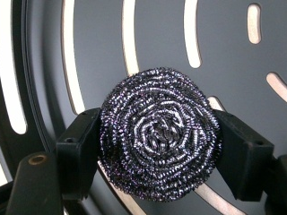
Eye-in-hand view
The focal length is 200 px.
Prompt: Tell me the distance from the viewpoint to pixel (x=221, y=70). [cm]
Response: ~12.9 cm

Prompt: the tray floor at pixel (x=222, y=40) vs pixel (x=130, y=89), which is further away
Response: The tray floor at pixel (x=222, y=40)

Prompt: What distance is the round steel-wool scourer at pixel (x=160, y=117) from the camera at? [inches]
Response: ~2.9 in

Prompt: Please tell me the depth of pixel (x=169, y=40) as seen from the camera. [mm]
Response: ~129 mm

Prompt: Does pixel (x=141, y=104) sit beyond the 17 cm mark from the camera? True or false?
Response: False

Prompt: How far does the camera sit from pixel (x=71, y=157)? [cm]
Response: ~6.3 cm

